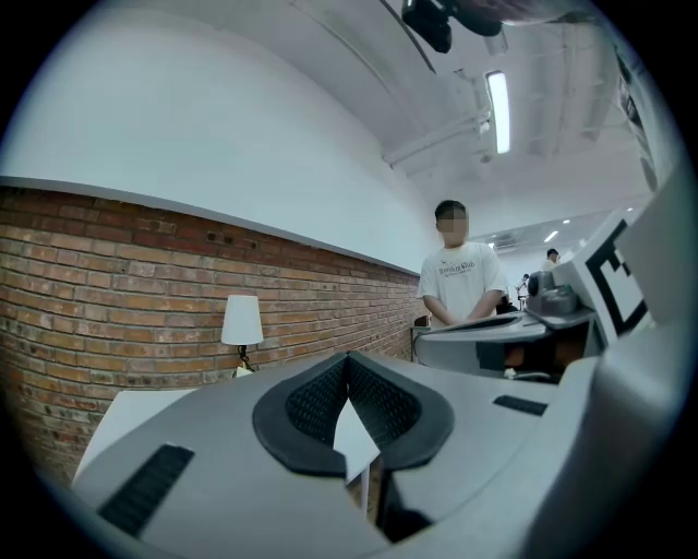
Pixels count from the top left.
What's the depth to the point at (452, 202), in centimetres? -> 84.4 centimeters.
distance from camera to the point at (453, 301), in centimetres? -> 76.8 centimeters.
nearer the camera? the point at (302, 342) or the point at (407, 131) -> The point at (302, 342).
